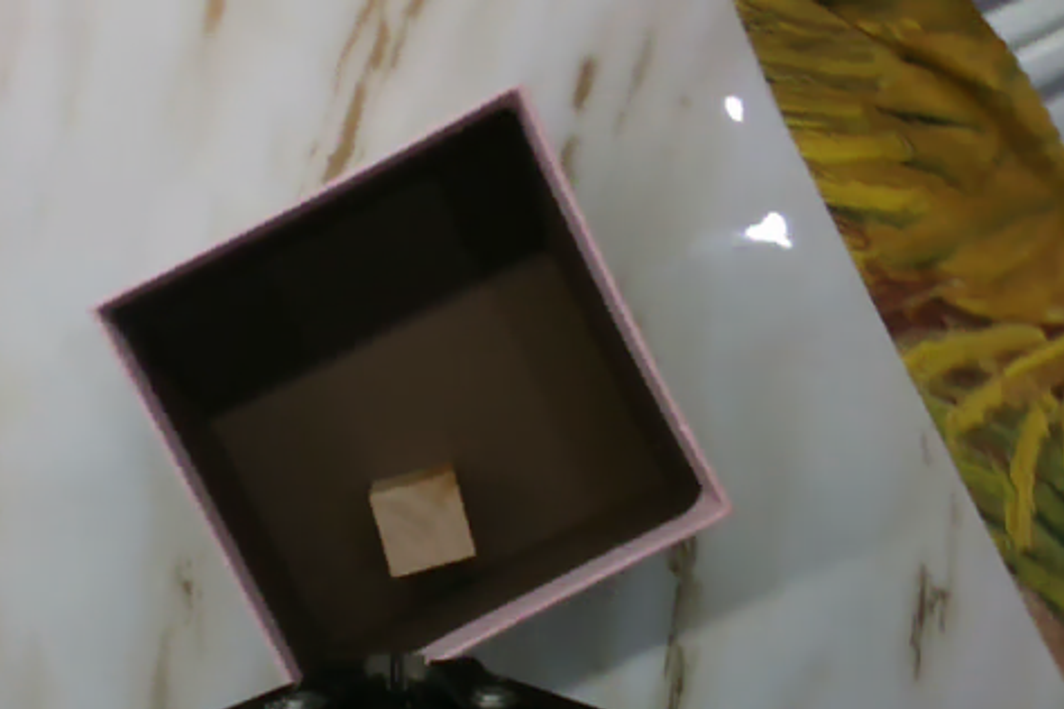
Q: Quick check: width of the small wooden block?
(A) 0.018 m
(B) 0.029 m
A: B
